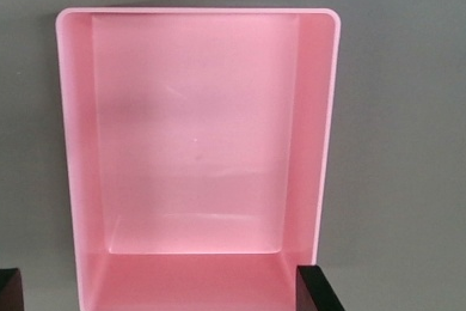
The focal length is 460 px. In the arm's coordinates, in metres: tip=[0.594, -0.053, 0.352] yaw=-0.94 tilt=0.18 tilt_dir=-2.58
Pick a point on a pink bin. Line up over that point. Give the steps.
Pink bin: at (196, 109)
Going straight down, the gripper lands at: (181, 67)
Gap right in the image ≈ 0.017 m
Gap up in the image ≈ -0.048 m
Image right, in the arm's axes = (cos(yaw), sin(yaw)) = (cos(-0.94), sin(-0.94)) = (0.590, -0.808)
Image up, in the arm's axes = (-sin(yaw), cos(yaw)) = (0.808, 0.590)
Move = gap right × image right + gap up × image up = 0.017 × (0.590, -0.808) + (-0.048) × (0.808, 0.590) = (-0.029, -0.042) m
Goal = tip + move = (0.594, -0.053) + (-0.029, -0.042) = (0.565, -0.095) m
Length of the move = √((-0.029)² + (-0.042)²) = 0.051 m
Already lined up (within 0.02 m)? 0.051 ≥ 0.02, so no
